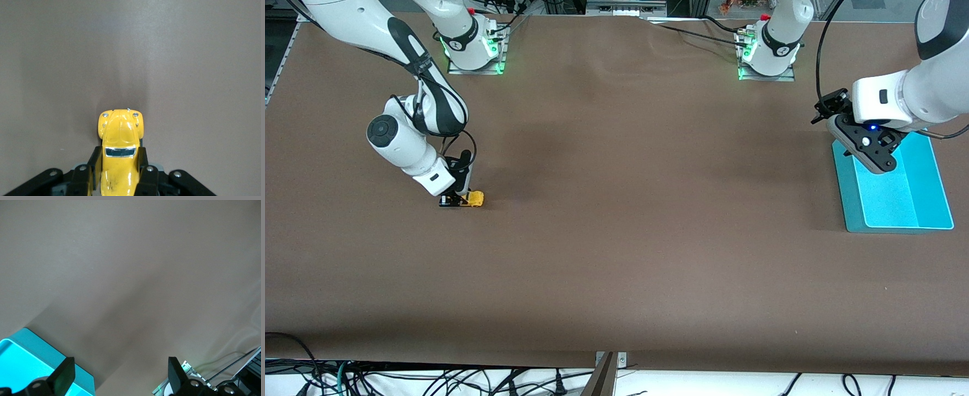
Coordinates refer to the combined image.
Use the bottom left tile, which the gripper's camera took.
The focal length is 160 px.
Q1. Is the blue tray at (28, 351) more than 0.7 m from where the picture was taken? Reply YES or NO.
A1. NO

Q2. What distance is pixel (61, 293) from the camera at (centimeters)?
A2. 50.0 cm

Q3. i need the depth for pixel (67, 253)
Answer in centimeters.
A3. 47.8 cm

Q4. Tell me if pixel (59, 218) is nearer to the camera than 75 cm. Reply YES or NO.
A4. YES

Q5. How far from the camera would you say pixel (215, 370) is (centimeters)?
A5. 70.4 cm

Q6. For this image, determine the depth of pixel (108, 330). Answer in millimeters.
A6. 559 mm

